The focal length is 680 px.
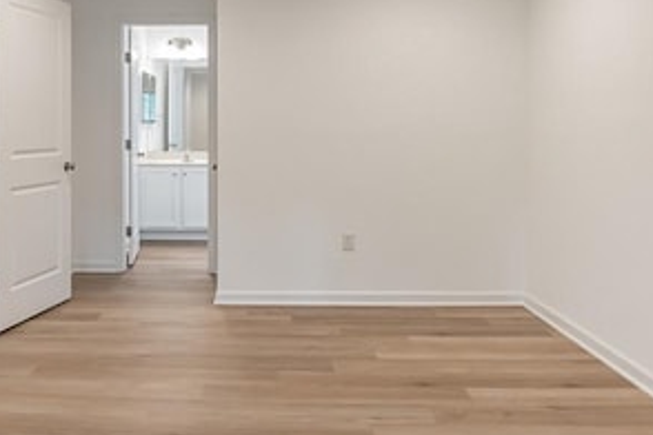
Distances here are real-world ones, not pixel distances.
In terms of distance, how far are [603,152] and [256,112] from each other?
6.70 ft

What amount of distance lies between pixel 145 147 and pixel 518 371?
5.42 meters

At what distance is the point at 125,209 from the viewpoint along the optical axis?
5609mm

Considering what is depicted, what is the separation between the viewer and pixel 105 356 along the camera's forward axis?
3505 millimetres

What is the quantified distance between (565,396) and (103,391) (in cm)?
203

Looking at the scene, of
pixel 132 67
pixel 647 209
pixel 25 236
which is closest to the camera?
pixel 647 209

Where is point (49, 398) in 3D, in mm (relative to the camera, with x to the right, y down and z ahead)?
(-1215, 783, 2939)

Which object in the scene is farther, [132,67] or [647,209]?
[132,67]

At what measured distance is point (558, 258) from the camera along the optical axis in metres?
4.26

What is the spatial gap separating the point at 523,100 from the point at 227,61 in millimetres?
1957

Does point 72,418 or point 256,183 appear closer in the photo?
point 72,418

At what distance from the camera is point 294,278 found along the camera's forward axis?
462 centimetres

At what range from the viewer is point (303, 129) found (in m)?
4.47

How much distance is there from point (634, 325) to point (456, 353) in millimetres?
842

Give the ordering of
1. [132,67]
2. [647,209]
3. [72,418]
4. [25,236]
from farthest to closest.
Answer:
[132,67], [25,236], [647,209], [72,418]

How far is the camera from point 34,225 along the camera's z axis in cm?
404

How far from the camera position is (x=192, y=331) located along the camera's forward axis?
13.1 ft

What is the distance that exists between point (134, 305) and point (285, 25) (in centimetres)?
213

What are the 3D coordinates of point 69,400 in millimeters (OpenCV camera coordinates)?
(-1120, 786, 2928)

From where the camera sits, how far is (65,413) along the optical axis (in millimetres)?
2792

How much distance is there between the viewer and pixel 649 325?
331 cm

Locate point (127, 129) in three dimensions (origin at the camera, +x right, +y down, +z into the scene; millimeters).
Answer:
(-1684, -743, 5505)

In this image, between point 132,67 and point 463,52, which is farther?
point 132,67
